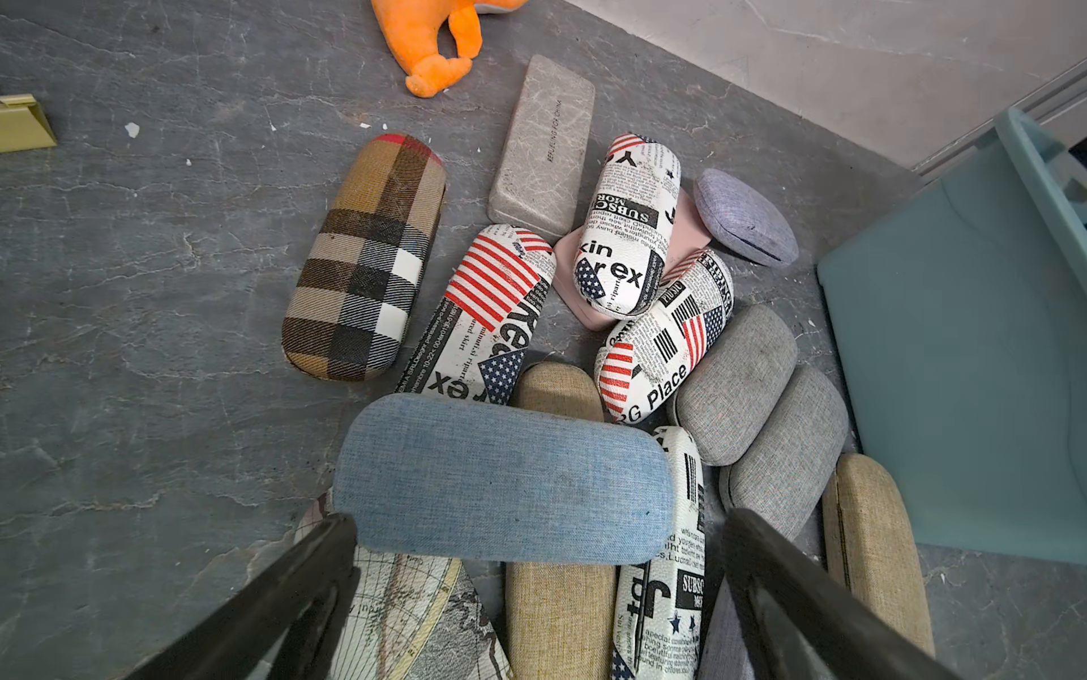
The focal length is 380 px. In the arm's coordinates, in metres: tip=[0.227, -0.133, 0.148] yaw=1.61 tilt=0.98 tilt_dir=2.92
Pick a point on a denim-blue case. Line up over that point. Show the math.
Denim-blue case: at (506, 477)
Going straight down, the gripper lands at: (479, 535)
Error right in the picture ≈ 0.009 m
Error up in the picture ≈ 0.021 m
Picture right, in the arm's axes = (cos(yaw), sin(yaw)) = (cos(1.61), sin(1.61)) = (-0.039, 0.999)
Picture up, in the arm's axes = (-sin(yaw), cos(yaw)) = (-0.999, -0.039)
Move = error right · picture right + error up · picture up = 0.009 · (-0.039, 0.999) + 0.021 · (-0.999, -0.039) = (-0.021, 0.008) m
Goal = tip + move = (0.227, -0.133) + (-0.021, 0.008) = (0.206, -0.125) m
Distance to move = √((-0.021)² + 0.008²) = 0.022 m
Lined up before moving (within 0.02 m)? 0.022 ≥ 0.02, so no
